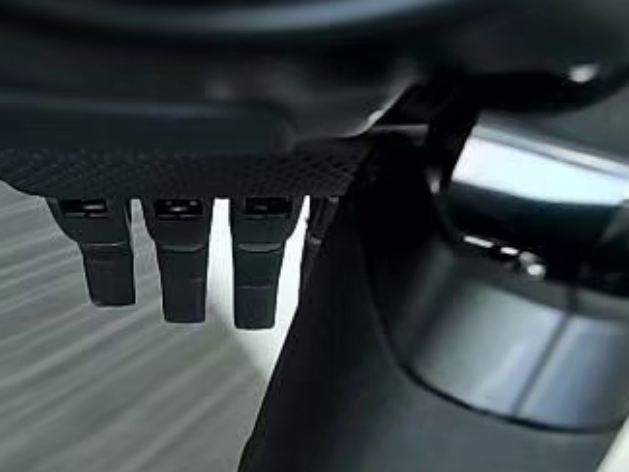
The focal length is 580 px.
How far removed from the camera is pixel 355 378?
6.1cm

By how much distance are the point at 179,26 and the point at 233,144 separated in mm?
16

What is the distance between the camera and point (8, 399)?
0.587 m

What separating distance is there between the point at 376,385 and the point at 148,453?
69.8cm

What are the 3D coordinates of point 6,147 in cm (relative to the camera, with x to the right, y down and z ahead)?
(-3.4, -1.0, 6.2)

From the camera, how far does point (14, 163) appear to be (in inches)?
3.25

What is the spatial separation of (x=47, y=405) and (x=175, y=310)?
0.531 metres

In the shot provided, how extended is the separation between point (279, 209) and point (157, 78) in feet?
0.210

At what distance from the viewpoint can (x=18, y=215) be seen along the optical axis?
704 millimetres

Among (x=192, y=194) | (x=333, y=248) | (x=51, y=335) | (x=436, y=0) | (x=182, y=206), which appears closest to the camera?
(x=436, y=0)

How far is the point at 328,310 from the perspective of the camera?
0.066 meters

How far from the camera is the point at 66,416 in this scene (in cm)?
62.5

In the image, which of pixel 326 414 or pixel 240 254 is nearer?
pixel 326 414

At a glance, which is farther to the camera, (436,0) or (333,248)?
(333,248)

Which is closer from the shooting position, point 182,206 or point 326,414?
point 326,414

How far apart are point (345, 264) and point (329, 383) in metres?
0.013

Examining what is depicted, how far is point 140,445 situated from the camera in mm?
672

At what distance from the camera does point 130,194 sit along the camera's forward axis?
9.8 cm

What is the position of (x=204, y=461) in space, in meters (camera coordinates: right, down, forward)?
(-0.143, 0.294, 0.725)

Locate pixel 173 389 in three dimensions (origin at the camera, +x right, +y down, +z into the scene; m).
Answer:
(-0.188, 0.205, 0.744)

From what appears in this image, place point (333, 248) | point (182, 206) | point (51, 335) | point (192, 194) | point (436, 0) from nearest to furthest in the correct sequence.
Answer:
point (436, 0), point (333, 248), point (192, 194), point (182, 206), point (51, 335)

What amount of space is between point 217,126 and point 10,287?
27.28 inches

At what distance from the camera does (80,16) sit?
46 mm
